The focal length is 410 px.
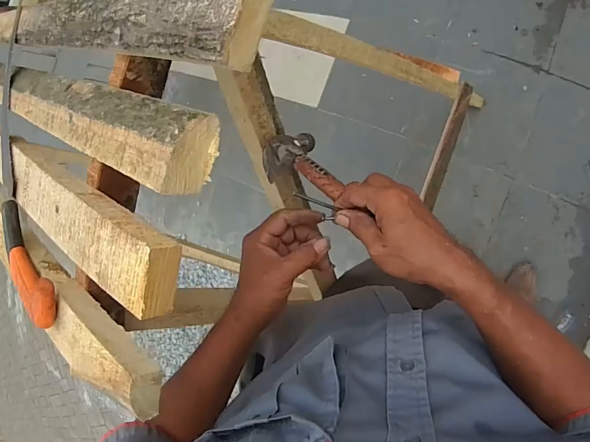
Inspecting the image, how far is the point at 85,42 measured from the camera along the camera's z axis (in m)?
0.32

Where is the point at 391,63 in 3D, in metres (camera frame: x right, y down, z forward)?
(0.171, -0.292, 0.697)

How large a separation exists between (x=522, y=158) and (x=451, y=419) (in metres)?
1.18

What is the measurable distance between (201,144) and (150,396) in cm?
19.5

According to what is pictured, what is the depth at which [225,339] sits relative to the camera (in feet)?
1.39

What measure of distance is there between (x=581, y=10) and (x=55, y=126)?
5.014 ft

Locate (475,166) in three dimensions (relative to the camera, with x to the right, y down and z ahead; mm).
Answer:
(605, -188, 1273)

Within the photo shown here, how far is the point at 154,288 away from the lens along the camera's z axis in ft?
0.87

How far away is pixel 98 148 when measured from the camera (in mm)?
278

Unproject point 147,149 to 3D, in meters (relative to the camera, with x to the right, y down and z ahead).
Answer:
(-0.095, -0.045, 0.246)

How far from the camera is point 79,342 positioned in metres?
0.31

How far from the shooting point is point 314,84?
1.52 metres

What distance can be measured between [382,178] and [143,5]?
0.947 ft

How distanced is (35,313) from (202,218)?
1569 millimetres

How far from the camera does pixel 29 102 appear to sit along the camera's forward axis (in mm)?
369

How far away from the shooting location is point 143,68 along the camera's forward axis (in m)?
0.33

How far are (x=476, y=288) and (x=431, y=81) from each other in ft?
2.14

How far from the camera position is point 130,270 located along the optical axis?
264mm

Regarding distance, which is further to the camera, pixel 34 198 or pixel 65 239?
pixel 34 198
